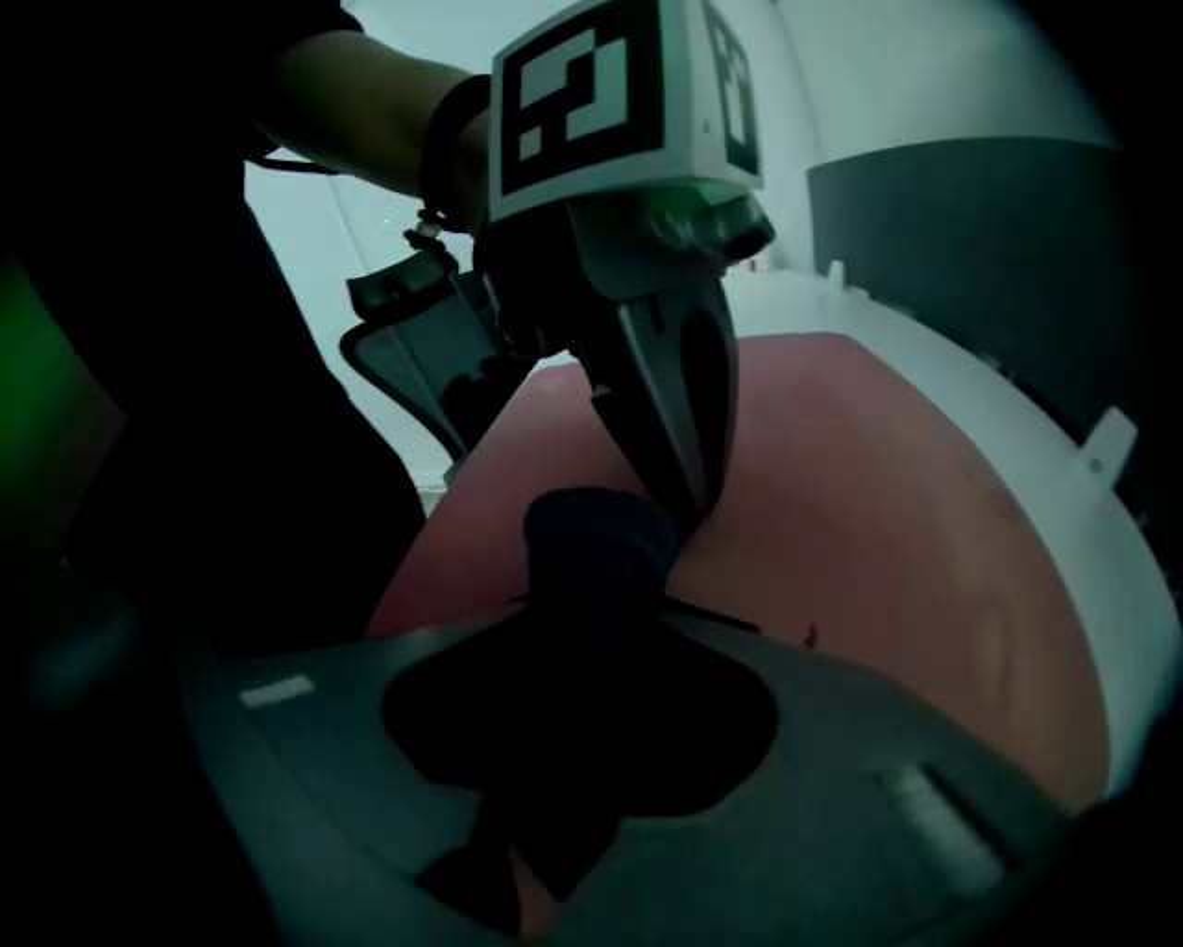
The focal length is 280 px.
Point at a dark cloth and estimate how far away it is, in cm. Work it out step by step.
Location: (592, 555)
Edges: (601, 487), (601, 620)
Size in the image = 620 − 487 = 133 px
Real size ≈ 4.8 cm
Depth = focal length × real size / size in the image = 280 × 4.8 / 133 = 10.1 cm
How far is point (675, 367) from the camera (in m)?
0.092
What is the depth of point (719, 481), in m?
0.123
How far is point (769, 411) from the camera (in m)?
0.169
